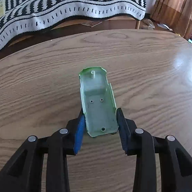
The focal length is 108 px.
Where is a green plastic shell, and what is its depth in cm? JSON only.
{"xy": [98, 100], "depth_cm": 11.7}
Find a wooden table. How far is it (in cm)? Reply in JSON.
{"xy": [29, 93], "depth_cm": 14.3}
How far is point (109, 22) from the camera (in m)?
1.304
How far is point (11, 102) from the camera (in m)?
0.129
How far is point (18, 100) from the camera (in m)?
0.134
